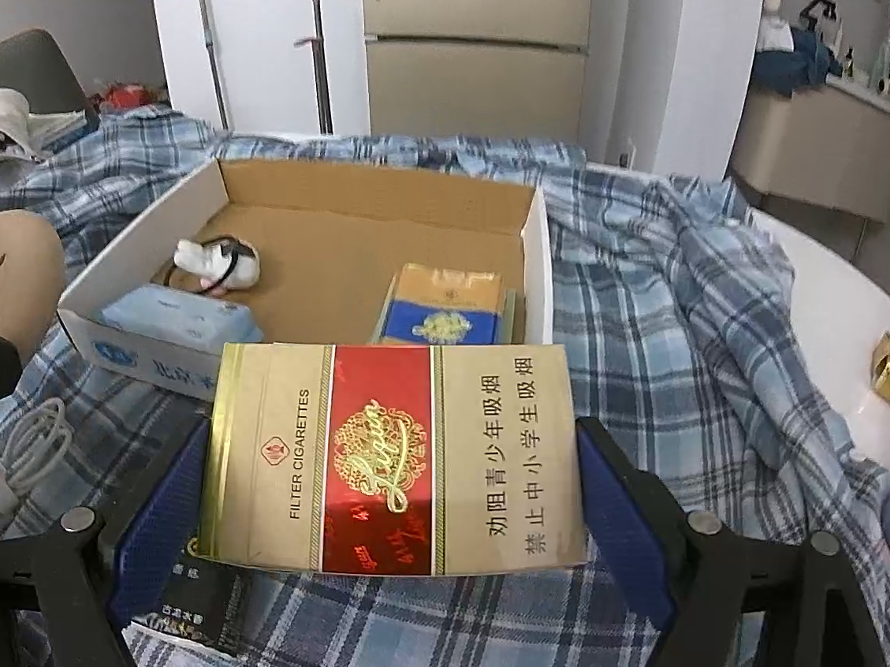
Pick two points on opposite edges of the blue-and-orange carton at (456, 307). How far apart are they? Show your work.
Real span ≈ 5.6 cm
Edges: (385, 300), (501, 312)
Span in the image = sqrt((501 - 385)^2 + (312 - 300)^2) = 117 px
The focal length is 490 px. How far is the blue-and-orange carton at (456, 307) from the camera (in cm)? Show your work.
Depth = focal length * real span / span in the image = 490 * 5.6 / 117 = 23.5 cm
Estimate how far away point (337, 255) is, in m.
0.31
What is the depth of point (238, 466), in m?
0.10
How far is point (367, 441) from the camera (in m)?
0.10
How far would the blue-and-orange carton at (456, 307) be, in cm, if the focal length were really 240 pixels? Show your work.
Depth = focal length * real span / span in the image = 240 * 5.6 / 117 = 11.5 cm
